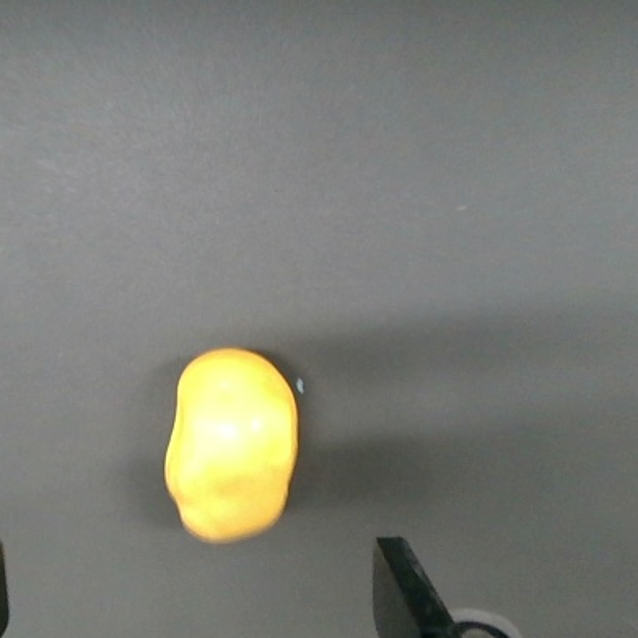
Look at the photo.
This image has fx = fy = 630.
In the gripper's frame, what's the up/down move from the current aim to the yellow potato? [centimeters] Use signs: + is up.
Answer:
0.2
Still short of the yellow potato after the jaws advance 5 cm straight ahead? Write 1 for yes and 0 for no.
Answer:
1
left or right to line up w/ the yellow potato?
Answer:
right
